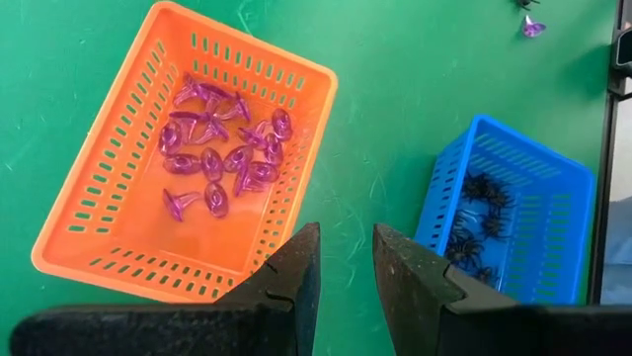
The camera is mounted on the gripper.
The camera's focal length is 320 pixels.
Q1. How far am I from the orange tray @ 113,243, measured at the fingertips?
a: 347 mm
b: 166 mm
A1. b

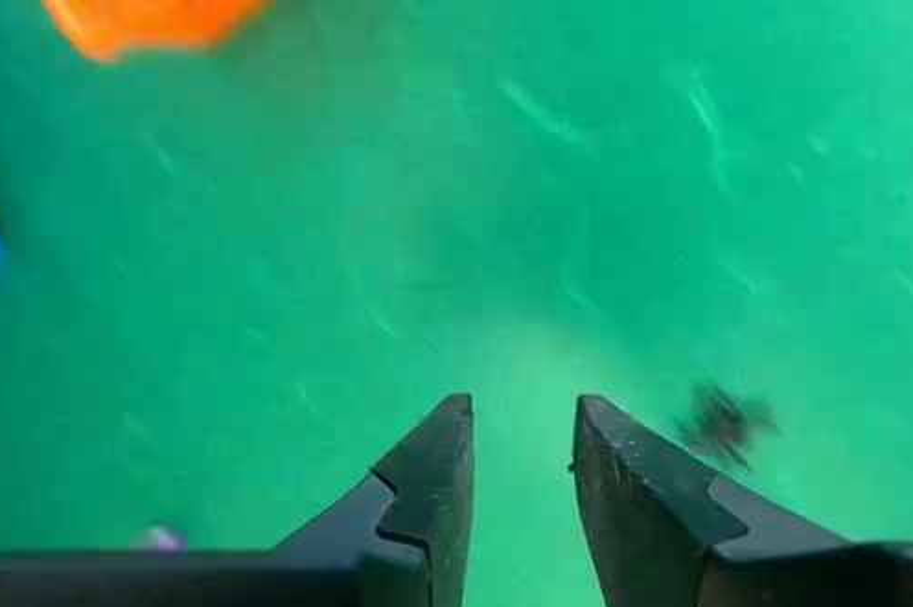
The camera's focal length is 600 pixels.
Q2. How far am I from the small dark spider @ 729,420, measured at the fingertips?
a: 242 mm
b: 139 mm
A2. b

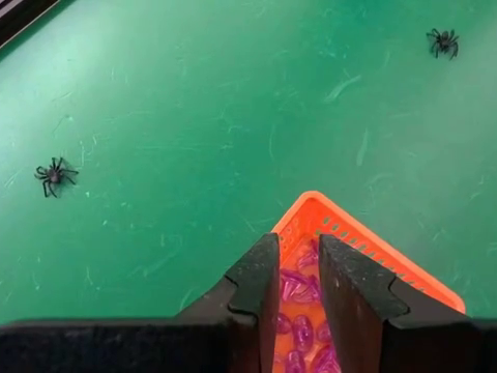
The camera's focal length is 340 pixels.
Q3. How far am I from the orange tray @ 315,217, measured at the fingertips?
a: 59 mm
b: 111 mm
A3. b

